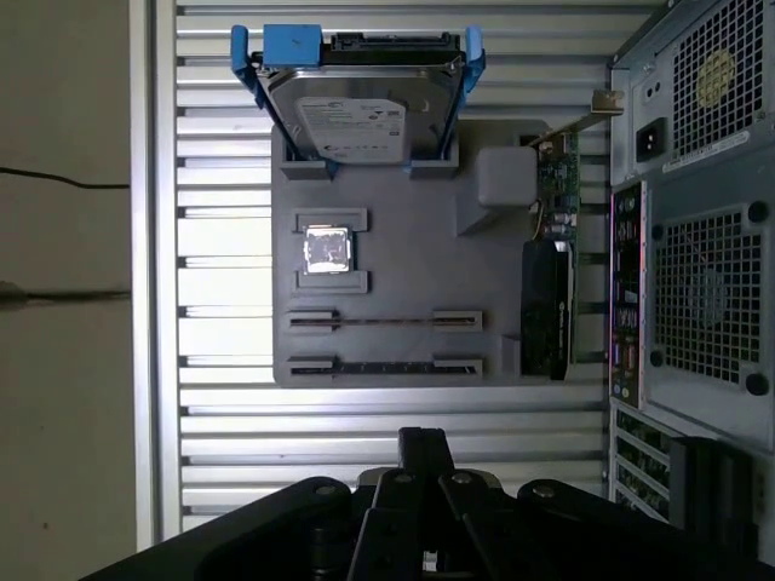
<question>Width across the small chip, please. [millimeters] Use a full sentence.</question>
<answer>From the image, the width of the small chip is estimated at 35 mm.</answer>
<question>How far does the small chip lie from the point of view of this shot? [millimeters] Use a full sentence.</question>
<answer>From where the picture was taken, the small chip is about 359 mm away.</answer>
